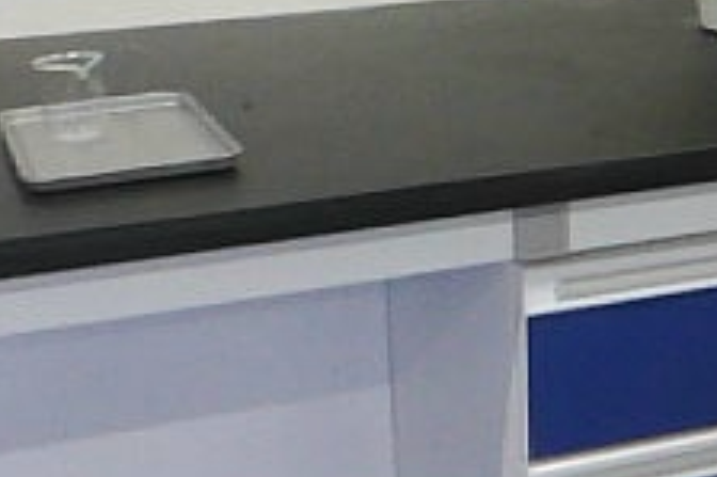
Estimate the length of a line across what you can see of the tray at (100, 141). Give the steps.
Real span ≈ 15.0 cm
Endpoints: (10, 152), (223, 126)
Apparent span = √((223 - 10)² + (152 - 126)²) = 215 px
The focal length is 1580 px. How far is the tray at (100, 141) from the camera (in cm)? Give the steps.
Depth = focal length · real span / apparent span = 1580 · 15.0 / 215 = 110.2 cm
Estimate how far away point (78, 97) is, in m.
1.31
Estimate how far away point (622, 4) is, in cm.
167.8
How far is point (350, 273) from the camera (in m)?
1.04
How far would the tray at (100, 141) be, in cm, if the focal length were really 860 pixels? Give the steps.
Depth = focal length · real span / apparent span = 860 · 15.0 / 215 = 60.0 cm
